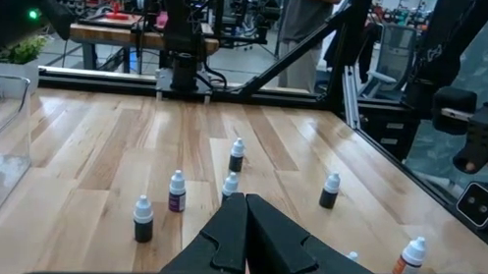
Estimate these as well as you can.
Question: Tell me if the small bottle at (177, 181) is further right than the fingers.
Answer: no

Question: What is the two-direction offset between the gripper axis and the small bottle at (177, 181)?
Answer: left 5.9 centimeters and down 9.1 centimeters

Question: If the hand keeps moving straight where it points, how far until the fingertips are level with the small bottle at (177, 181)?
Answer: 22.5 centimeters

